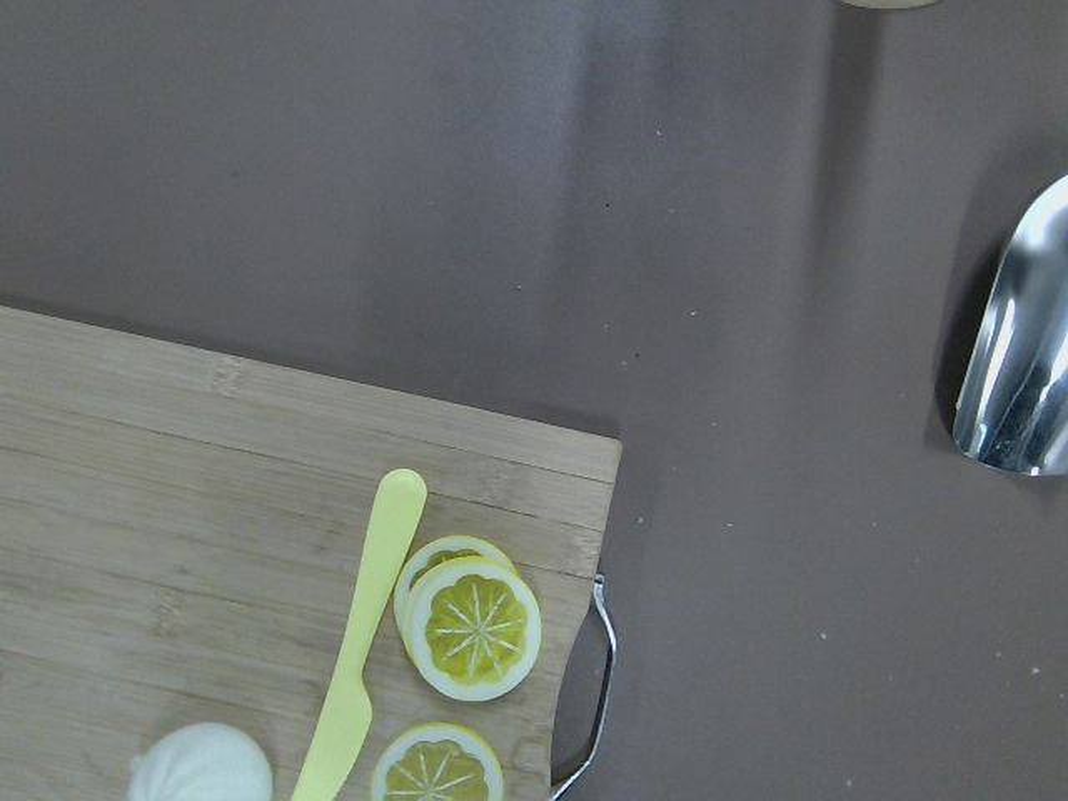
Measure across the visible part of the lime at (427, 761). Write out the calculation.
True span ≈ 5.3 cm
Edges: (377, 761), (498, 761)
Apparent span = 498 - 377 = 121 px
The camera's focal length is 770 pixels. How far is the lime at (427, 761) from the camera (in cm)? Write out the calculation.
Depth = focal length × true span / apparent span = 770 × 5.3 / 121 = 33.7 cm
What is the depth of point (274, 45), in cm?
38.4
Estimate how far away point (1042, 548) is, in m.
0.370
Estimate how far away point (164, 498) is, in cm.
35.5
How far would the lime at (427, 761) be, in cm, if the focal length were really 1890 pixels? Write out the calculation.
Depth = focal length × true span / apparent span = 1890 × 5.3 / 121 = 82.8 cm
